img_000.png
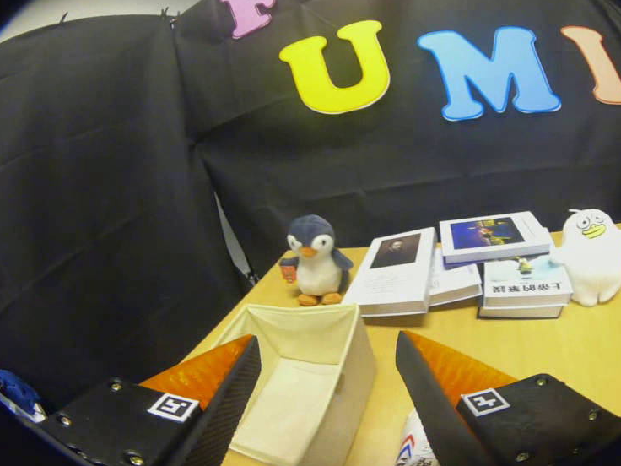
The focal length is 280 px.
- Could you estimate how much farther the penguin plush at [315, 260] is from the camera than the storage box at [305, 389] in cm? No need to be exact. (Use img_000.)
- About 19 cm.
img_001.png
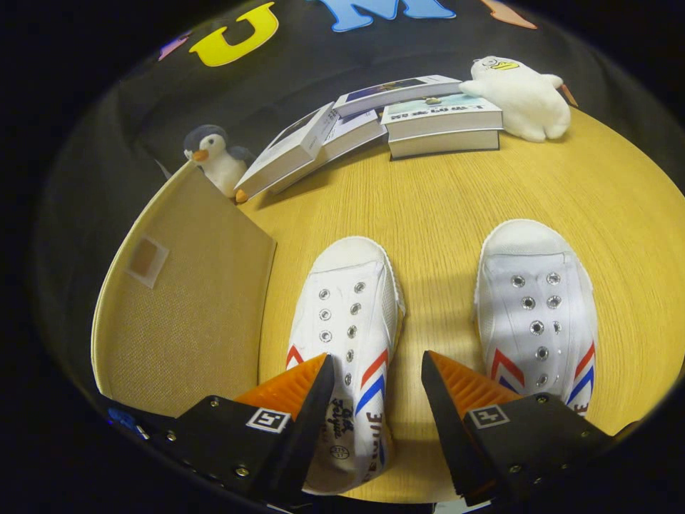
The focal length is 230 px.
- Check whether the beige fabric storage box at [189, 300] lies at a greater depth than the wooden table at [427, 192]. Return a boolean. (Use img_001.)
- False
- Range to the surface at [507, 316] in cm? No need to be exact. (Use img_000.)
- About 39 cm.
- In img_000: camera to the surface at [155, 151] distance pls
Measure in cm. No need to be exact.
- About 89 cm.
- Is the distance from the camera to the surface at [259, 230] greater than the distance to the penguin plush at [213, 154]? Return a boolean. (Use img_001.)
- False
